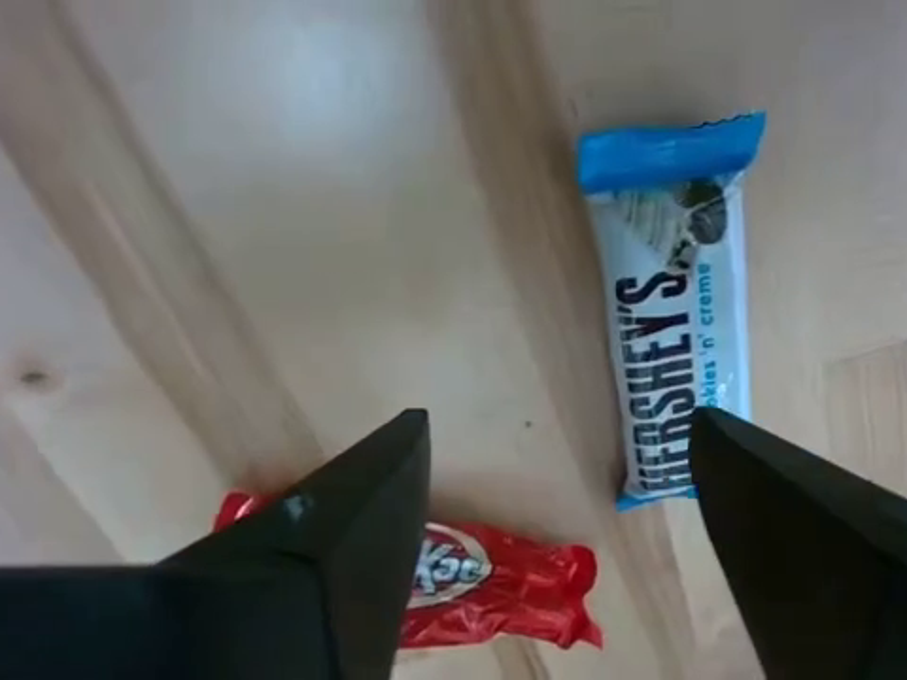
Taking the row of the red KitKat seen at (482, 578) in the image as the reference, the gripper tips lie above it.
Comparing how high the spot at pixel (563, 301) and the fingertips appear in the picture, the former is higher.
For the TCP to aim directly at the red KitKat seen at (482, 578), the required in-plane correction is 1.9 cm to the left and 4.5 cm down.
